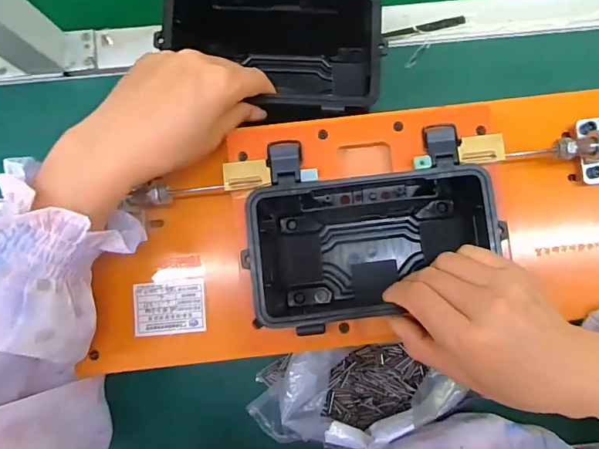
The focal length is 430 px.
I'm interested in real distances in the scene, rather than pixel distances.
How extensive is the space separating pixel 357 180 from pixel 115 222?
17.2 centimetres

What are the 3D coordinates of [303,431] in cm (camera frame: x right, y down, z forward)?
(0.5, 17.6, 36.4)

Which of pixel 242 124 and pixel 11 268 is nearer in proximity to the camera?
pixel 11 268

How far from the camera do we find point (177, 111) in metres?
0.284

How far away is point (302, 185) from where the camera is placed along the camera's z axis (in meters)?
0.314

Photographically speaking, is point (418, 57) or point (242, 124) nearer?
point (242, 124)

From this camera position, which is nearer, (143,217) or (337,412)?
(143,217)

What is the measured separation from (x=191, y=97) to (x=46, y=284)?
145mm

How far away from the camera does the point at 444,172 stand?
30.0 cm

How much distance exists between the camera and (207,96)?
295 mm

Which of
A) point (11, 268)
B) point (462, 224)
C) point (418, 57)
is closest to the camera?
point (11, 268)

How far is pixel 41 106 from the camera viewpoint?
0.524m

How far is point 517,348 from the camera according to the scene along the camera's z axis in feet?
0.785

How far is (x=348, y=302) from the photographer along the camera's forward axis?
1.176 ft

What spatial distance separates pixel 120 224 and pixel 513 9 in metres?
0.422

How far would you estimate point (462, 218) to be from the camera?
359 millimetres

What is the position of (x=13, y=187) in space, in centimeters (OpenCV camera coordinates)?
(-16.6, -2.1, 28.2)

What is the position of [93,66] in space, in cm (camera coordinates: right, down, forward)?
(-19.8, -15.5, 46.2)

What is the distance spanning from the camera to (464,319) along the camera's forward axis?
0.240 meters

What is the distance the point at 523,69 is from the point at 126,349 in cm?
44.7

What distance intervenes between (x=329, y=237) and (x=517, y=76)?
0.841 feet

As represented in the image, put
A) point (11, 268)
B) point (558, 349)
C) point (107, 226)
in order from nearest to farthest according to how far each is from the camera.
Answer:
point (558, 349), point (11, 268), point (107, 226)

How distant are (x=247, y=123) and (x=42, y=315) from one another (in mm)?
196
